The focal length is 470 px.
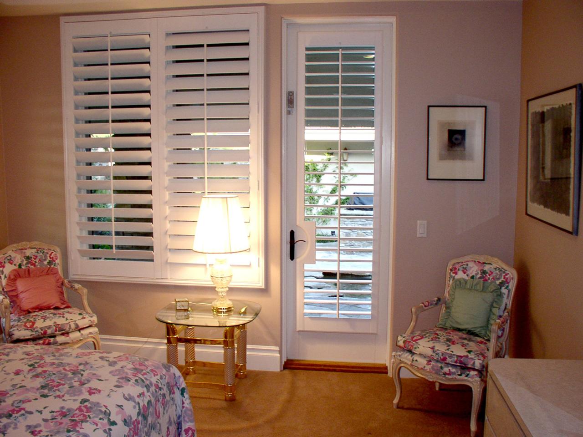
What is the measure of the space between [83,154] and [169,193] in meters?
0.74

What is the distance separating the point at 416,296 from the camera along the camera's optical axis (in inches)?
135

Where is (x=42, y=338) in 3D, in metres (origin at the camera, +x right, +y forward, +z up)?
(-1.63, 3.10, -0.78)

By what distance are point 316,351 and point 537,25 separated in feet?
8.81

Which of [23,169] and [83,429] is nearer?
[83,429]

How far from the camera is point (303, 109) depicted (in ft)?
11.4

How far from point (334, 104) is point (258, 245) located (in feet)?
3.80

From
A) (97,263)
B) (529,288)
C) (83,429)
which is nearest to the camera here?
(83,429)

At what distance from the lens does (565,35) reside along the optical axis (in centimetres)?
252

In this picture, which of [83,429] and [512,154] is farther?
[512,154]

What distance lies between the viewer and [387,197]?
347cm

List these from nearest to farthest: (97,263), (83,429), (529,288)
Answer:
(83,429) → (529,288) → (97,263)

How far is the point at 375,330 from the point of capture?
3559 millimetres

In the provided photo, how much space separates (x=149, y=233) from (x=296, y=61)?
5.61ft

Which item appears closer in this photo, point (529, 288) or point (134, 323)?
point (529, 288)

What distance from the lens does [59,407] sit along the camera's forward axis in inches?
67.4

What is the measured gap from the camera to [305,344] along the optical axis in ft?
12.0

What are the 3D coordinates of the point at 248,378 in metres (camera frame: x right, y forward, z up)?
(-0.31, 3.40, -1.15)

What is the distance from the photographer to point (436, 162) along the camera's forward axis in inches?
130

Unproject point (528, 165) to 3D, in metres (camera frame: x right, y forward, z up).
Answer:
(1.51, 3.02, 0.34)

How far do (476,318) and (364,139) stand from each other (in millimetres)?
1441

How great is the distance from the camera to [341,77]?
3.41 metres

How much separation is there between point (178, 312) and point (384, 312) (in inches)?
59.2
